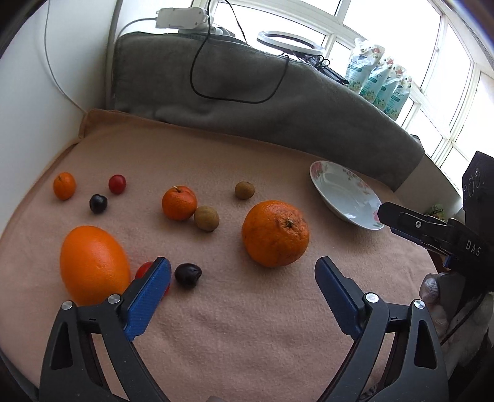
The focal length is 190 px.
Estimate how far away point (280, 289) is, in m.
0.179
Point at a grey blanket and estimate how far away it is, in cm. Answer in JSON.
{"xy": [312, 115], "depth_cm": 31.8}
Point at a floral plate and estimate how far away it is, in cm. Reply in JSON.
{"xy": [343, 191], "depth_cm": 34.8}
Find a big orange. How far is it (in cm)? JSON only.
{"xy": [275, 229], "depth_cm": 17.3}
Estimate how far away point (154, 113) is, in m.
0.323
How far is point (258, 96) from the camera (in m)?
0.301
